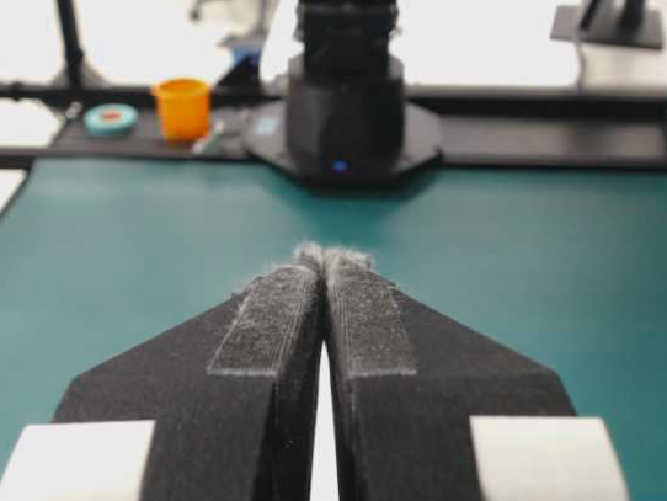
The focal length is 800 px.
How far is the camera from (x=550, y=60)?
1092 mm

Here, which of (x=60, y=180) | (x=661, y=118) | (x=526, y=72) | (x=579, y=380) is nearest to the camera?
(x=579, y=380)

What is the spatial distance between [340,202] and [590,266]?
0.760 feet

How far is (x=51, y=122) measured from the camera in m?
0.90

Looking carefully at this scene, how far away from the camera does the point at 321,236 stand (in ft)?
2.29

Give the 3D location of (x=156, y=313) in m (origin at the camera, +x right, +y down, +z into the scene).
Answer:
(-0.133, 0.047, 0.602)

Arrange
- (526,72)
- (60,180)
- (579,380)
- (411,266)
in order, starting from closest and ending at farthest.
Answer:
(579,380), (411,266), (60,180), (526,72)

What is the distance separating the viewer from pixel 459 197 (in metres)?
0.77

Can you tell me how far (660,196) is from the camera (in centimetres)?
77.5

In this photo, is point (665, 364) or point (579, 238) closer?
point (665, 364)

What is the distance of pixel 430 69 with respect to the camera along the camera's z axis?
104.8cm

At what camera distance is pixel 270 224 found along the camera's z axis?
2.341 ft

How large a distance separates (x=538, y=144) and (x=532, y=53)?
0.31 m

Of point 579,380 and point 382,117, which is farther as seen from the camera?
point 382,117

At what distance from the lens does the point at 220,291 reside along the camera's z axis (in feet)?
2.06

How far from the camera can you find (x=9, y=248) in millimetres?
675

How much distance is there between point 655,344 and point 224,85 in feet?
1.82

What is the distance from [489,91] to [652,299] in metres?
0.38

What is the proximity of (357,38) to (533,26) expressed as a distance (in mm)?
621

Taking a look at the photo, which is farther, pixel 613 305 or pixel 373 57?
pixel 373 57

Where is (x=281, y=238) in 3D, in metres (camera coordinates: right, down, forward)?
(-0.045, -0.011, 0.696)

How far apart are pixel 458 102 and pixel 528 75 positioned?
0.17 meters

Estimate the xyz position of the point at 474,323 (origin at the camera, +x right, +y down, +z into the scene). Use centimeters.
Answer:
(10.6, 5.5, 60.2)
